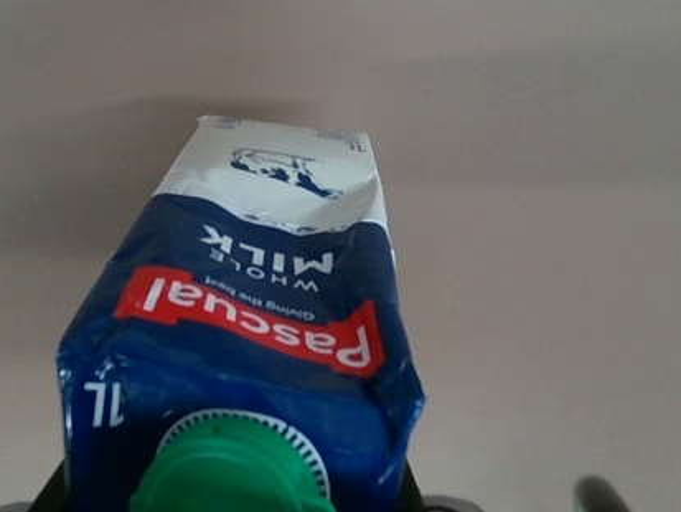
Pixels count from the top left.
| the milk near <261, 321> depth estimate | 0.132 m. |
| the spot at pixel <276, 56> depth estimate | 0.377 m. |
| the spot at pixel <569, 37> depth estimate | 0.383 m. |
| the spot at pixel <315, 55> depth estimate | 0.379 m. |
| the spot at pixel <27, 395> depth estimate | 0.495 m. |
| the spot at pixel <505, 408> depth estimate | 0.525 m. |
